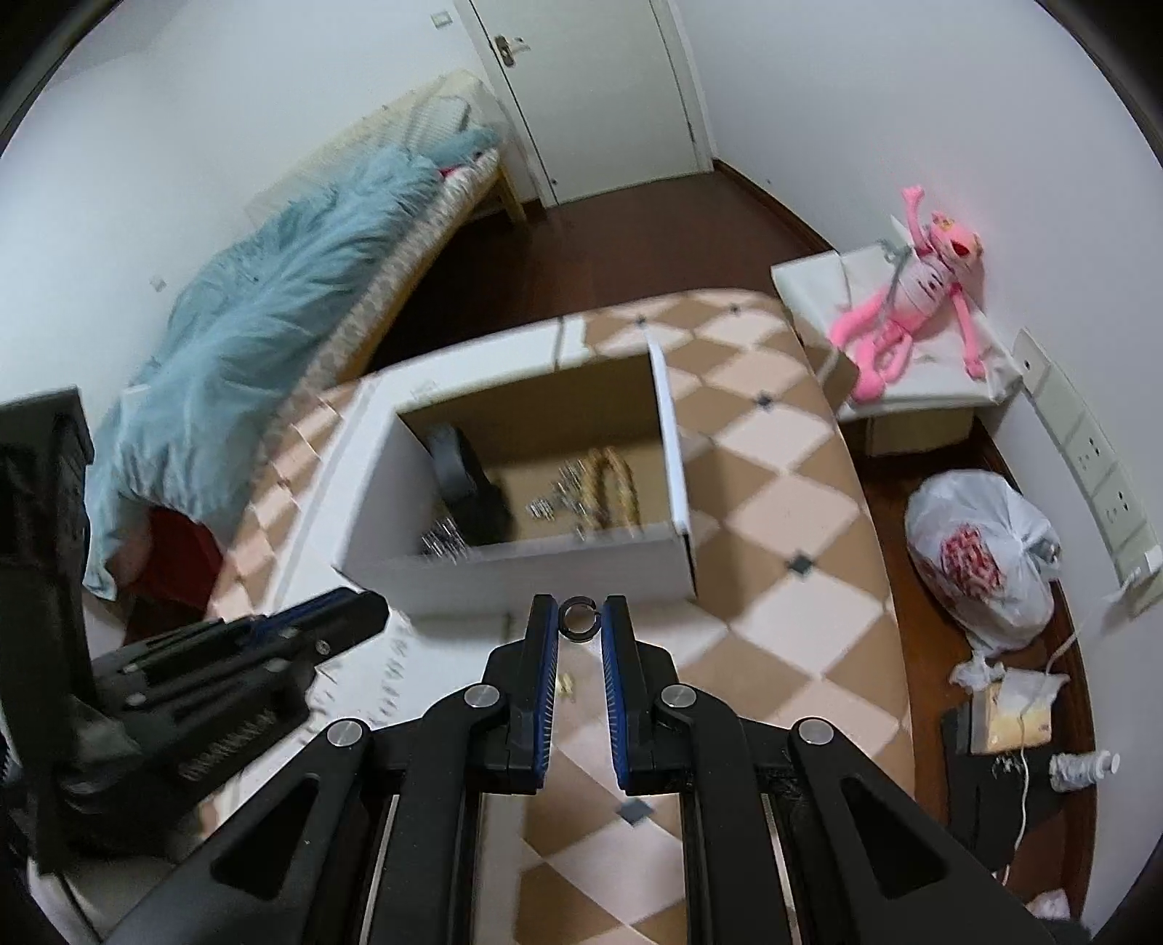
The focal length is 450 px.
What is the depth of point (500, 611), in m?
0.24
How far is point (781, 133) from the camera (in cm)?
94.2
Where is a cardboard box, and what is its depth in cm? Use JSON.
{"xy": [530, 424], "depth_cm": 28.6}
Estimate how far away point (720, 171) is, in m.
1.78
